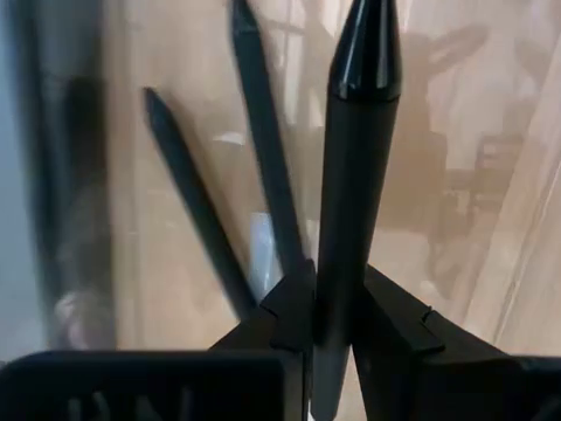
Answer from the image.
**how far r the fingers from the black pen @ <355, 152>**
60 mm

